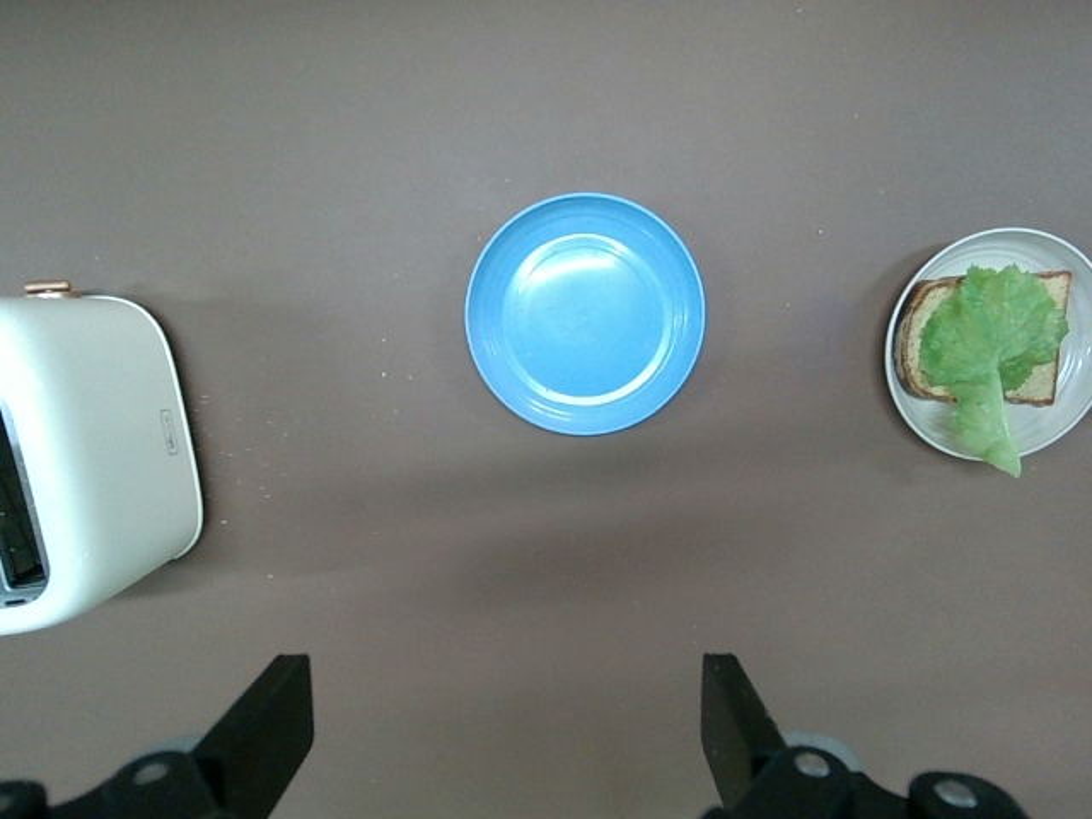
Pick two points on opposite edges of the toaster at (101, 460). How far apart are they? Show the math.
True size ≈ 23.3 cm
Opposite edges: (101, 296), (101, 601)
Apparent size = 601 - 296 = 305 px
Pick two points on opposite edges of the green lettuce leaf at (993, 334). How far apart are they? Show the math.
True size ≈ 14.5 cm
Opposite edges: (958, 439), (1016, 267)
Apparent size = sqrt((1016 - 958)^2 + (439 - 267)^2) = 182 px
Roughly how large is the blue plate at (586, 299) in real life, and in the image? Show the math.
True size ≈ 19.9 cm
Opposite edges: (585, 193), (585, 434)
Apparent size = 434 - 193 = 241 px
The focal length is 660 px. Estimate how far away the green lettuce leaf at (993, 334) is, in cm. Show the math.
Distance = focal length * true size / apparent size = 660 * 14.5 / 182 = 52.6 cm
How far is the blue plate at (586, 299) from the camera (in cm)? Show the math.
Distance = focal length * true size / apparent size = 660 * 19.9 / 241 = 54.5 cm
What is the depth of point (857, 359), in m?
0.580
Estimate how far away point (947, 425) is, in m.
0.581
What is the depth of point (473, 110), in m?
0.542
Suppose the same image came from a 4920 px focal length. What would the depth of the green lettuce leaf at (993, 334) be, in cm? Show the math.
Distance = focal length * true size / apparent size = 4920 * 14.5 / 182 = 392.0 cm
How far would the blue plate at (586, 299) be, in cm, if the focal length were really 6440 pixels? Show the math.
Distance = focal length * true size / apparent size = 6440 * 19.9 / 241 = 531.8 cm
